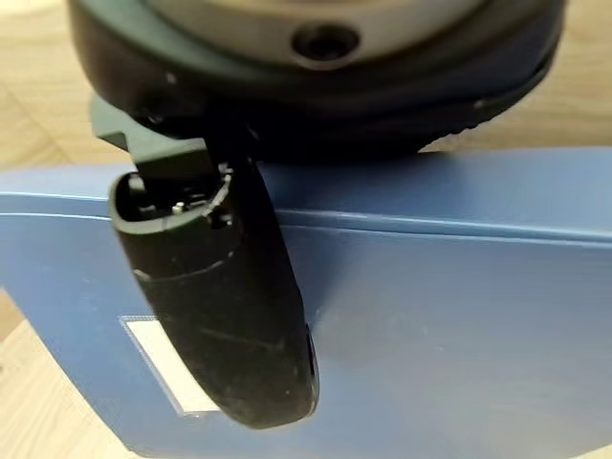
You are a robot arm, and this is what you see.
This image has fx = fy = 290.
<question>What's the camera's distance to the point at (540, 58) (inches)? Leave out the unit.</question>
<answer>2</answer>
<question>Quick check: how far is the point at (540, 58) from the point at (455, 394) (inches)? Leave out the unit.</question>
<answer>5</answer>
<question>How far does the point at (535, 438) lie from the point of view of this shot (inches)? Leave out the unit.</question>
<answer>5</answer>
